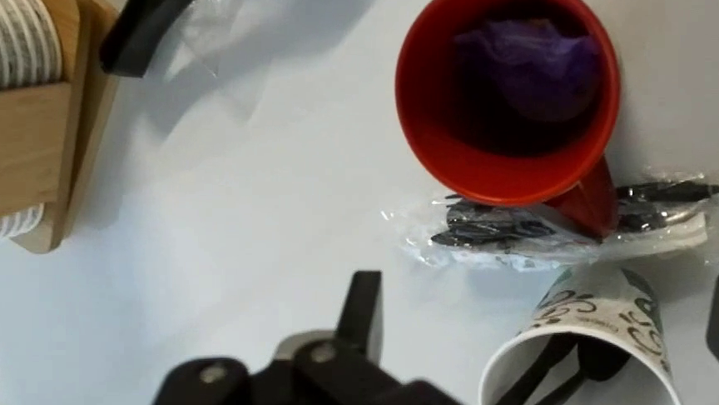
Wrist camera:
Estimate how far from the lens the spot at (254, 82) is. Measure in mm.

410mm

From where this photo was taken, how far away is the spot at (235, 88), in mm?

418mm

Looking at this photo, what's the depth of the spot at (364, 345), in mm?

126mm

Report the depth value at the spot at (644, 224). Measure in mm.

301mm

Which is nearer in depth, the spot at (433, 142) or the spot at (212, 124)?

the spot at (433, 142)

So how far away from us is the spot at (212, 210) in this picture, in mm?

463mm

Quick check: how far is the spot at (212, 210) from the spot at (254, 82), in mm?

106mm

